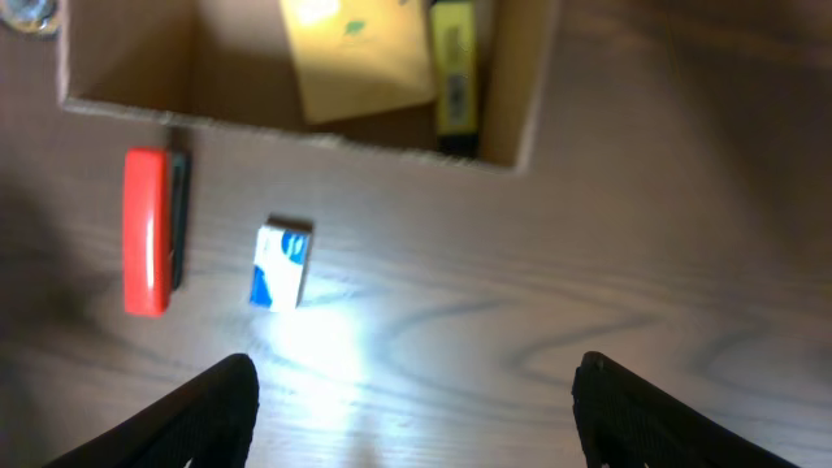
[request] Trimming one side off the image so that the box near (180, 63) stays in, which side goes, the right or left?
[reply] Right
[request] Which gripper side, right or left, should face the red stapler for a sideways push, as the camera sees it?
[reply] Left
